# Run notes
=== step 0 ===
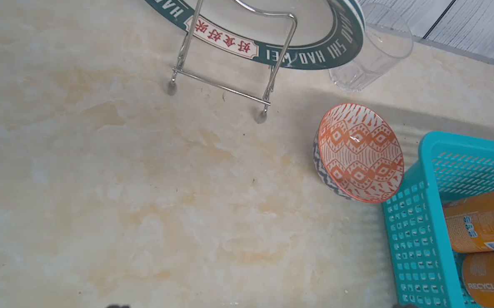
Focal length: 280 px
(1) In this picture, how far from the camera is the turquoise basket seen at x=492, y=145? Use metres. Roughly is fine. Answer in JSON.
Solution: {"result_m": 0.32}
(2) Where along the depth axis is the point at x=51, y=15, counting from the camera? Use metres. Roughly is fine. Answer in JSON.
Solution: {"result_m": 0.32}
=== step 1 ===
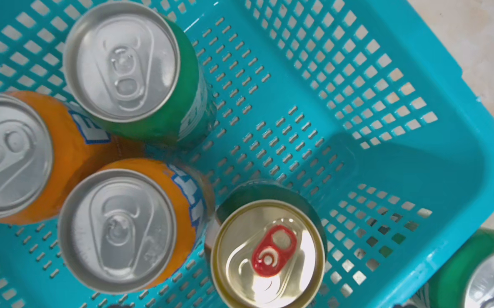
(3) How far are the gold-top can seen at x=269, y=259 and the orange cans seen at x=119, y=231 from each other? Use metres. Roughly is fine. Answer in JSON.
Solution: {"result_m": 0.07}
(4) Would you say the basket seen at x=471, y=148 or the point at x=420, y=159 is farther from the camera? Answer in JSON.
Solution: {"result": "point at x=420, y=159"}
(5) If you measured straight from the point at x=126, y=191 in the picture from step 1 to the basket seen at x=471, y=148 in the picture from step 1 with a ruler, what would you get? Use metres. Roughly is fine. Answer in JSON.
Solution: {"result_m": 0.18}
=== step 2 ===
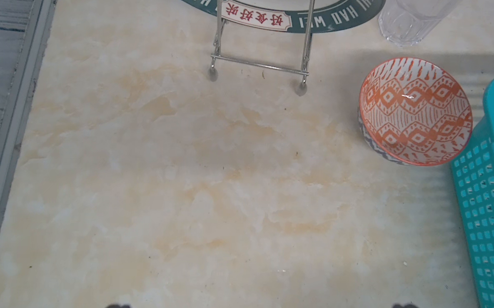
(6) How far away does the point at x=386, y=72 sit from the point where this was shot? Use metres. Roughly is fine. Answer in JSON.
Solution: {"result_m": 0.31}
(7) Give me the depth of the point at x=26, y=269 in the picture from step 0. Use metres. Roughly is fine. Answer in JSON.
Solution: {"result_m": 0.24}
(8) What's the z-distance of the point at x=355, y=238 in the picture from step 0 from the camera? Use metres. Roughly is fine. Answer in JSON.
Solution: {"result_m": 0.34}
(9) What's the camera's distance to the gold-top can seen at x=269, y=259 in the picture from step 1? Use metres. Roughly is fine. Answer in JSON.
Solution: {"result_m": 0.13}
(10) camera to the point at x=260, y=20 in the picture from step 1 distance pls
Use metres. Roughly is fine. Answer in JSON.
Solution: {"result_m": 0.23}
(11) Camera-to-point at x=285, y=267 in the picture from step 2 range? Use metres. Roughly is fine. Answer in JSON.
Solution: {"result_m": 0.29}
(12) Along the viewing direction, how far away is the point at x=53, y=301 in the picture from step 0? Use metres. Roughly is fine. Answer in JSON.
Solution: {"result_m": 0.23}
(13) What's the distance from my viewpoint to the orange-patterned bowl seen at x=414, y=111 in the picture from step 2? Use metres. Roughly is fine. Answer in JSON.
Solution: {"result_m": 0.32}
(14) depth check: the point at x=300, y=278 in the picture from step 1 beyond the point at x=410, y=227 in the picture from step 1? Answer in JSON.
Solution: {"result": false}
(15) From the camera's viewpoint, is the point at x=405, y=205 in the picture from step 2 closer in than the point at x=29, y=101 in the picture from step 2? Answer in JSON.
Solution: {"result": true}
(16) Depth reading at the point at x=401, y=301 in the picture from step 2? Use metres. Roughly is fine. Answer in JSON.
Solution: {"result_m": 0.28}
